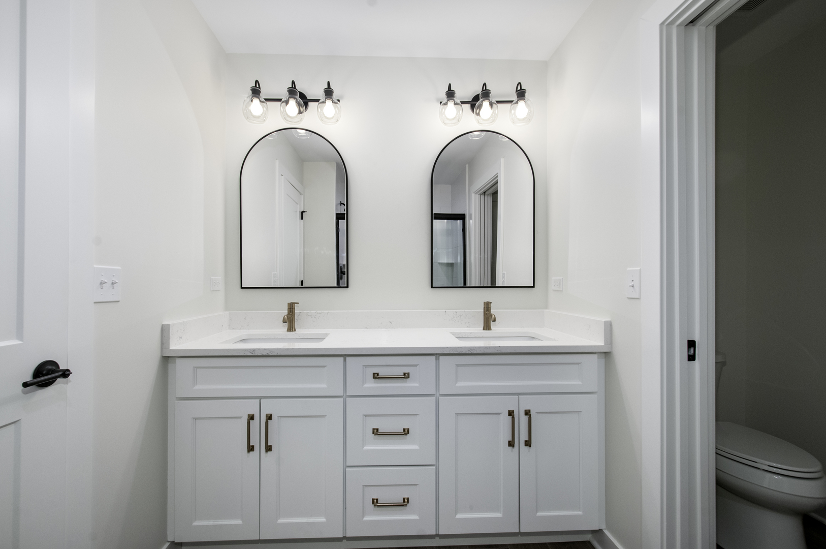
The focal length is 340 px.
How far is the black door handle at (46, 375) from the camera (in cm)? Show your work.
Endpoints: (24, 388), (65, 369)
Physical size ≈ 11.3 cm
Apparent size = sqrt((65 - 24)^2 + (388 - 369)^2) = 45 px
Distance = focal length * physical size / apparent size = 340 * 11.3 / 45 = 85.4 cm
